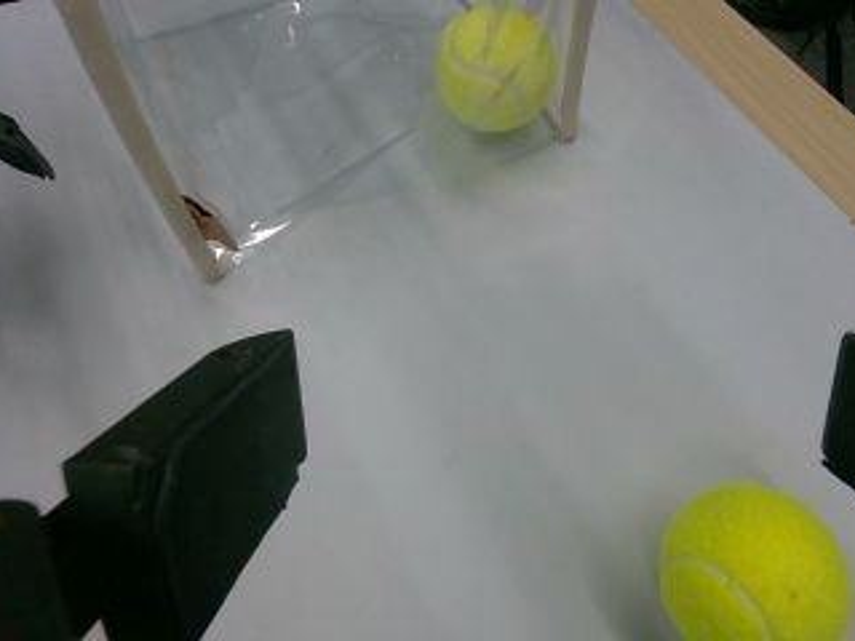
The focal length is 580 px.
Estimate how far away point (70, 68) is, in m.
0.36
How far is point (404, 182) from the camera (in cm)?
33.8
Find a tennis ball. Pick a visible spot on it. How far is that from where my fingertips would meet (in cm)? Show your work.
Where the fingertips would meet: at (560, 353), depth ≈ 11.2 cm
Tennis ball: at (754, 564), depth ≈ 19.0 cm
Forward = object depth - fingertip depth = 19.0 - 11.2 = 7.8 cm
Right of the fingertips ≈ 7.0 cm
Down from the fingertips ≈ 7.4 cm
Total distance = sqrt(forward^2 + right^2 + down^2) = sqrt(7.8^2 + 7.0^2 + 7.4^2) = 12.8 cm
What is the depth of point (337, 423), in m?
0.27
